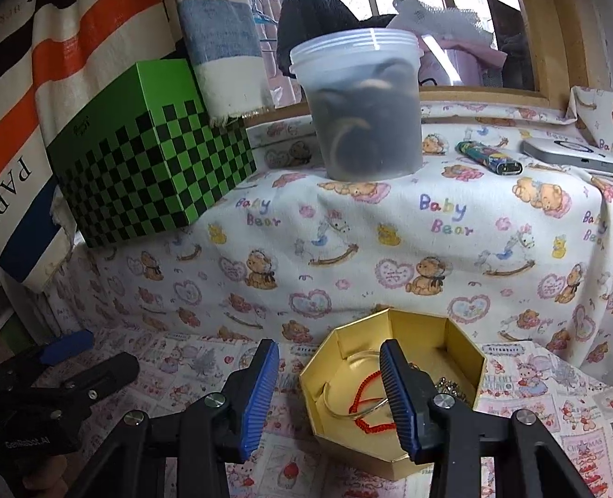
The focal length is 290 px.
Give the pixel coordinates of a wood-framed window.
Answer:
(556, 31)

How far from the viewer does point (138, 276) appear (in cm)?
28.4

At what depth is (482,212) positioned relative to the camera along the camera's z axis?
0.154 metres

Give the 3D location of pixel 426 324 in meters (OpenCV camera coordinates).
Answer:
(0.095, 0.060, 0.207)

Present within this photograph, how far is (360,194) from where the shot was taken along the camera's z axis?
7.03 inches

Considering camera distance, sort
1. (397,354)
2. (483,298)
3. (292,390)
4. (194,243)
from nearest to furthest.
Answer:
(397,354), (483,298), (292,390), (194,243)

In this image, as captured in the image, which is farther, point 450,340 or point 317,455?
point 450,340

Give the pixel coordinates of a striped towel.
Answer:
[219,31]

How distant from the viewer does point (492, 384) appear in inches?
6.65

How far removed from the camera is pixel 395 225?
179mm

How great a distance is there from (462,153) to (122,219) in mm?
315

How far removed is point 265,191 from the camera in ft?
0.723

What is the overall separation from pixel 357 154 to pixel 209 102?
5.11 inches

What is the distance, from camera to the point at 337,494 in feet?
0.426

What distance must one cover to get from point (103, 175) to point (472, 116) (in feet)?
1.127

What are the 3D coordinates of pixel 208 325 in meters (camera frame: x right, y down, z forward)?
(-0.112, 0.084, 0.299)

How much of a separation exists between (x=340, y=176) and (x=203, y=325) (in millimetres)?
222

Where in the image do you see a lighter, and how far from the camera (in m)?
(489,158), 0.170 m

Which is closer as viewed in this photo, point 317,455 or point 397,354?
point 397,354

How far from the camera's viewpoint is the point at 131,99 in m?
0.154
